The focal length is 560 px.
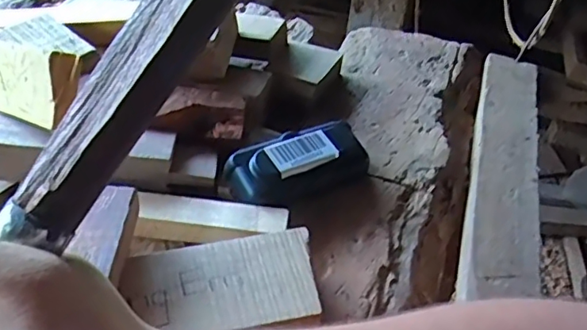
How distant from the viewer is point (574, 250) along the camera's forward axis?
1328mm

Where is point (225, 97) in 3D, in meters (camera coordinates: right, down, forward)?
(-0.054, -0.054, 0.447)

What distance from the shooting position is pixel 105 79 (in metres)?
0.208

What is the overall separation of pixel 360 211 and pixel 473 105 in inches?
8.10

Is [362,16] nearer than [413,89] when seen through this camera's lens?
No

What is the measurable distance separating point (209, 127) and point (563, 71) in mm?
1351

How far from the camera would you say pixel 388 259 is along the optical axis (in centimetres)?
38.1

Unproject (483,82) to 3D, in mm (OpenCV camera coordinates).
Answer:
(189, -82, 556)

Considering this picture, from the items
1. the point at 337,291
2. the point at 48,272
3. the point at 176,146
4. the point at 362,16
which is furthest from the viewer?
the point at 362,16

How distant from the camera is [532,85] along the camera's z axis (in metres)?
0.542

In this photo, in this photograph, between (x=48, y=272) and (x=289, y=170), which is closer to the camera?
(x=48, y=272)

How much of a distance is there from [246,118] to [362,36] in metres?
0.214

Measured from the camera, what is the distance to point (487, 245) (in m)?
0.384

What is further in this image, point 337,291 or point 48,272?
point 337,291

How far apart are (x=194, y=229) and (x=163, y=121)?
0.094 m

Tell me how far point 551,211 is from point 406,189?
1.106 meters

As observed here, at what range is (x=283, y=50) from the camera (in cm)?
52.1

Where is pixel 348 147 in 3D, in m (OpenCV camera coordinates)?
(0.042, -0.014, 0.430)

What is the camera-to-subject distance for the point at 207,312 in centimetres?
29.8

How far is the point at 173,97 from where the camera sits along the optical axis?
1.437 ft

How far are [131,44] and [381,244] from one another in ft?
0.783

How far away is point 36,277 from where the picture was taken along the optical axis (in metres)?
0.176

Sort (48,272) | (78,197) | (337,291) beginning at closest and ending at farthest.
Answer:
1. (48,272)
2. (78,197)
3. (337,291)
